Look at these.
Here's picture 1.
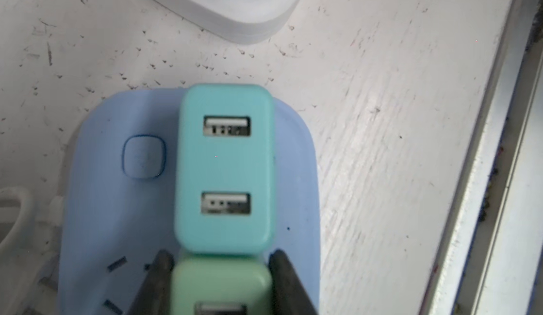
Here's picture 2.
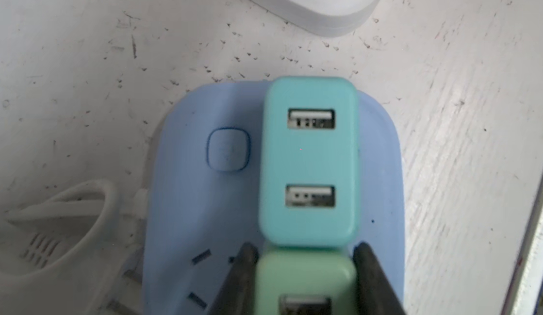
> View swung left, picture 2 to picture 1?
no
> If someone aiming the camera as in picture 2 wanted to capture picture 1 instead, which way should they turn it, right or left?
right
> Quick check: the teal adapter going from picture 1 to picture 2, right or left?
right
